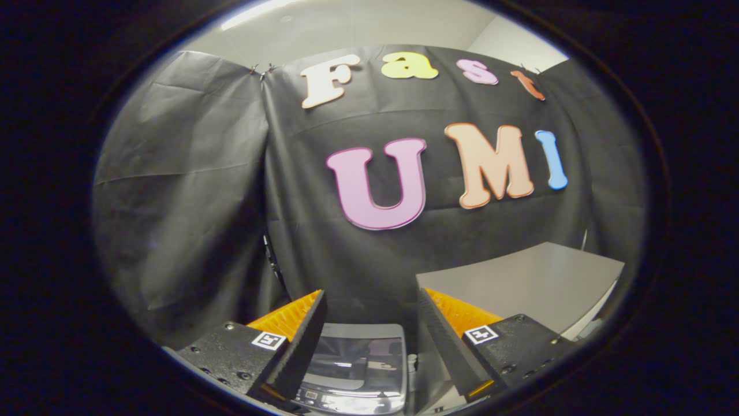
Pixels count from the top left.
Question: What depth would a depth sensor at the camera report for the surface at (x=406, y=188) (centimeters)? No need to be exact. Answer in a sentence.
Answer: Relative to the camera, the surface at (x=406, y=188) sits at a depth of 54cm.

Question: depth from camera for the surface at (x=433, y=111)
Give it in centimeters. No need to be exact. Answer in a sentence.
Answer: Measured from the camera, the surface at (x=433, y=111) is 50cm away.

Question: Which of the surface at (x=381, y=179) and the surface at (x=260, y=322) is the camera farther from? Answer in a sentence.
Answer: Of the surface at (x=381, y=179) and the surface at (x=260, y=322), the one farther from the camera is the surface at (x=381, y=179).

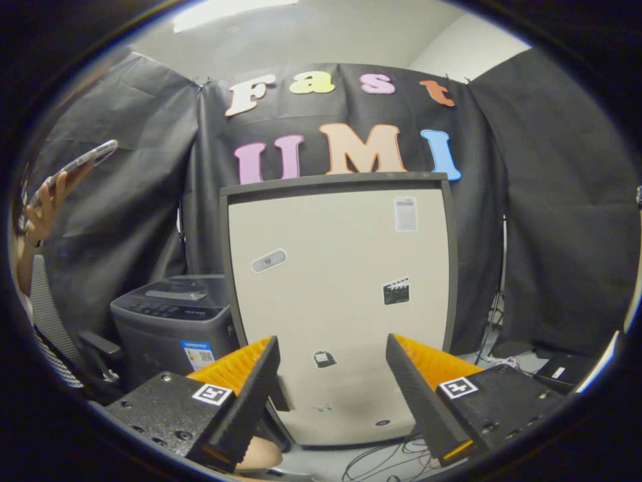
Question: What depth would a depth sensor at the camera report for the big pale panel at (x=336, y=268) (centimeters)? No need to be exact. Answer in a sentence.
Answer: Relative to the camera, the big pale panel at (x=336, y=268) sits at a depth of 31cm.

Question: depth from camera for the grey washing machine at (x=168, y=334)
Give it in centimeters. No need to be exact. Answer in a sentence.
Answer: Measured from the camera, the grey washing machine at (x=168, y=334) is 31cm away.

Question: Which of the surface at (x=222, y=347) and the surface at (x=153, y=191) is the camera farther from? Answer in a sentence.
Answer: Of the surface at (x=222, y=347) and the surface at (x=153, y=191), the one farther from the camera is the surface at (x=153, y=191).

